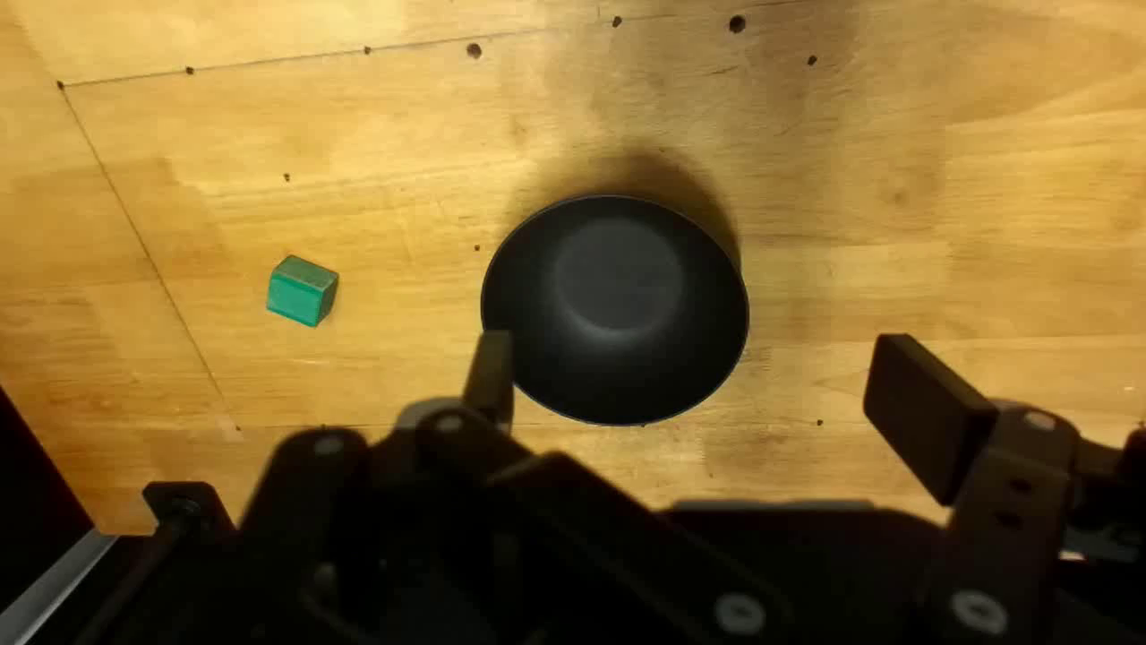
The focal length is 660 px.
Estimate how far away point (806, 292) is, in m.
0.476
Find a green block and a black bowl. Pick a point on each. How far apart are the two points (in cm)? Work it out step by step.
Green block: at (302, 291), depth ~ 50.6 cm
Black bowl: at (617, 382), depth ~ 50.5 cm
Difference across the image ~ 25.3 cm
Depth difference = 50.6 - 50.5 = 0.1 cm
Distance = sqrt(difference across the image**2 + depth difference**2) = sqrt(25.3**2 + 0.1**2) = 25.3 cm
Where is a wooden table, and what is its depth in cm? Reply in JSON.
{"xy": [393, 216], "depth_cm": 49.7}
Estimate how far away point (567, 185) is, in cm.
46.6
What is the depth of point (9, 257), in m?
0.572
